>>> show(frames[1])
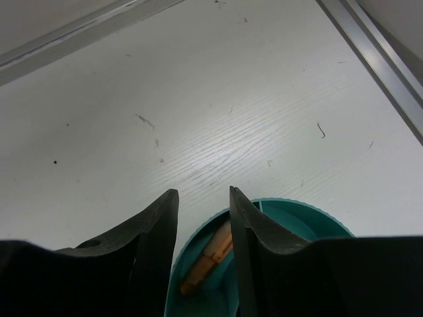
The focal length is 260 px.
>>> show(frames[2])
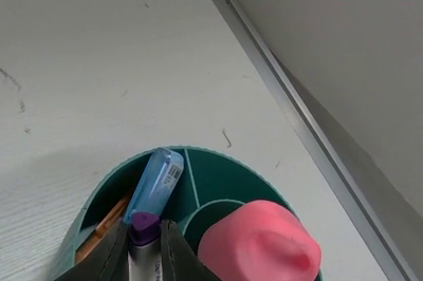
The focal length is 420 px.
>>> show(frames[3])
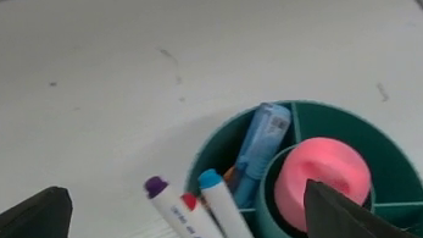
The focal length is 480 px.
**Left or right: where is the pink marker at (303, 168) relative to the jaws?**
The lateral correction needed for the pink marker at (303, 168) is to the right.

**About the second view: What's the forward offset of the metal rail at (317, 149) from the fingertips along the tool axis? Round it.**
The gripper's remaining advance to be level with the metal rail at (317, 149) is 24 centimetres.

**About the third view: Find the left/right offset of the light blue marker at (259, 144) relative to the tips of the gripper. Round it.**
The off-center distance of the light blue marker at (259, 144) from the gripper centerline is 4 centimetres to the right.

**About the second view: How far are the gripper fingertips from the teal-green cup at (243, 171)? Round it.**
The separation between the fingertips and the teal-green cup at (243, 171) measures 13 centimetres.

